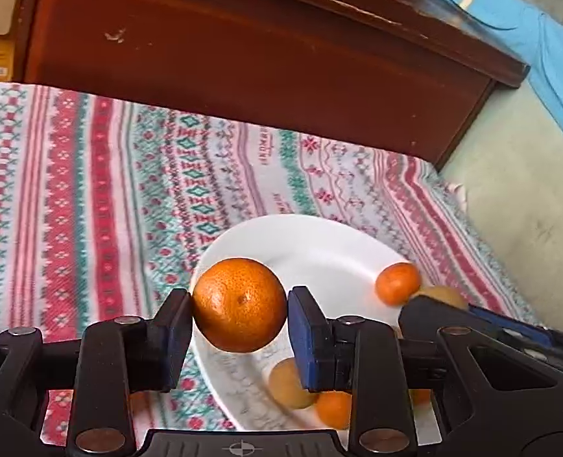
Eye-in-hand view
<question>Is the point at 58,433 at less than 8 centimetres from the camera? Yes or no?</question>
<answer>no</answer>
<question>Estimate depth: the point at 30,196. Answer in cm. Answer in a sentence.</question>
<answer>It's 27.3 centimetres away.</answer>
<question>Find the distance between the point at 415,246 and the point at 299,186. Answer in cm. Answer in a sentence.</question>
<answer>It comes to 11.7 centimetres.</answer>
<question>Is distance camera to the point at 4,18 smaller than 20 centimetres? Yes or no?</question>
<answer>no</answer>
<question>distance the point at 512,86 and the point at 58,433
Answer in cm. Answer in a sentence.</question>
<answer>The distance is about 51.1 centimetres.</answer>
